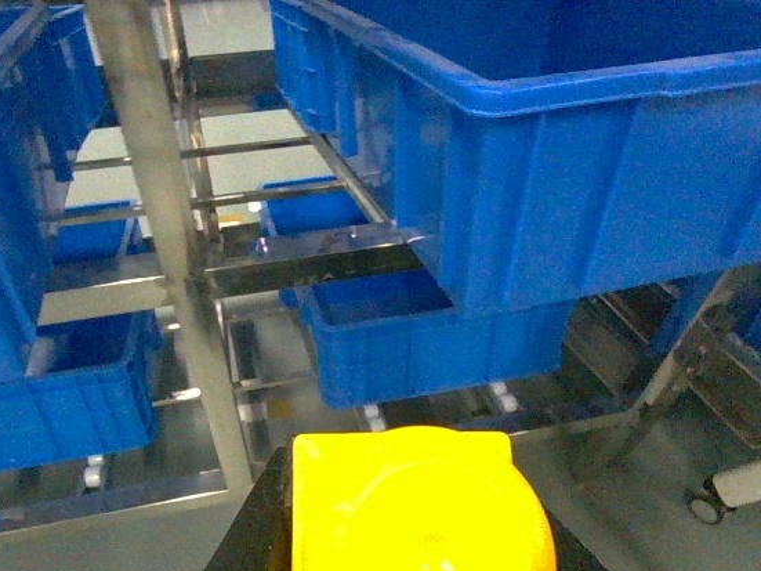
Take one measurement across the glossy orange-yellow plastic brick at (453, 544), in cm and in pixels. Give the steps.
True span ≈ 3.1 cm
Opposite edges: (292, 544), (553, 544)
Apparent span = 553 - 292 = 261 px
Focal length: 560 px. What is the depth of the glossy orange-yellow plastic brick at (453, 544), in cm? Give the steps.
Depth = focal length × true span / apparent span = 560 × 3.1 / 261 = 6.7 cm
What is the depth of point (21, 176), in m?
0.451
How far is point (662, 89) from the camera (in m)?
0.318
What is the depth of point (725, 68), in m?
0.316
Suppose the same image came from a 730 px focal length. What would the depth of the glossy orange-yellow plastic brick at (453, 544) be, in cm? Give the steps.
Depth = focal length × true span / apparent span = 730 × 3.1 / 261 = 8.7 cm
